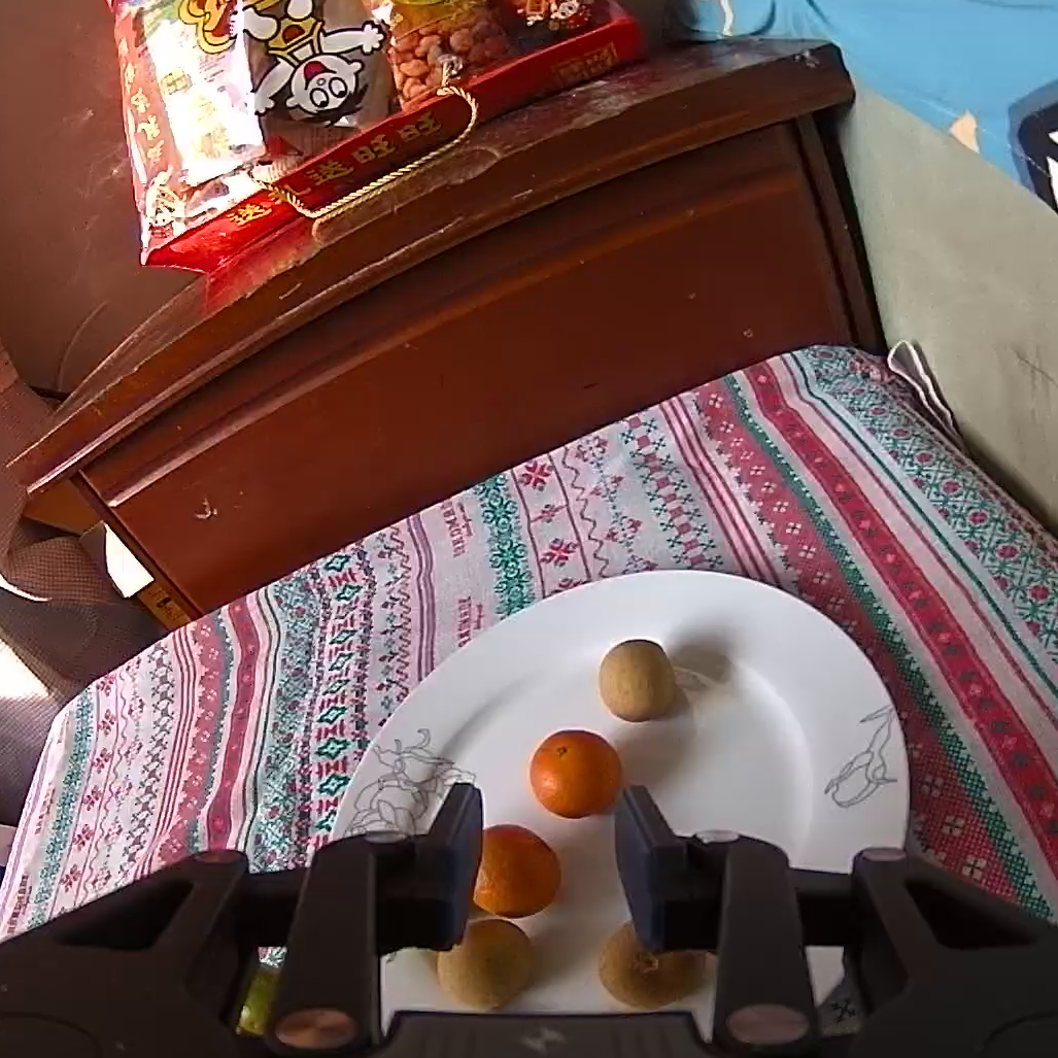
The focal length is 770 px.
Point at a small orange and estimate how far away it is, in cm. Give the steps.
Pixel: (577, 764)
Opposite edges: (529, 774), (621, 774)
Apparent size = 621 - 529 = 92 px
Real size ~ 3.0 cm
Distance from the camera = focal length * real size / apparent size = 770 * 3.0 / 92 = 25.1 cm
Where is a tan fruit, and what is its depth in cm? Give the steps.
Pixel: (634, 676)
Opposite edges: (626, 641), (646, 720)
Apparent size = sqrt((646 - 626)**2 + (720 - 641)**2) = 81 px
Real size ~ 2.8 cm
Distance from the camera = focal length * real size / apparent size = 770 * 2.8 / 81 = 26.6 cm
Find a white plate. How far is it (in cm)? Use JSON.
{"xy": [783, 741], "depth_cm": 23.8}
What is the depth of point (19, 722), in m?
0.575
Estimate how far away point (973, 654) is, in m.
0.222
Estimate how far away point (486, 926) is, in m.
0.214
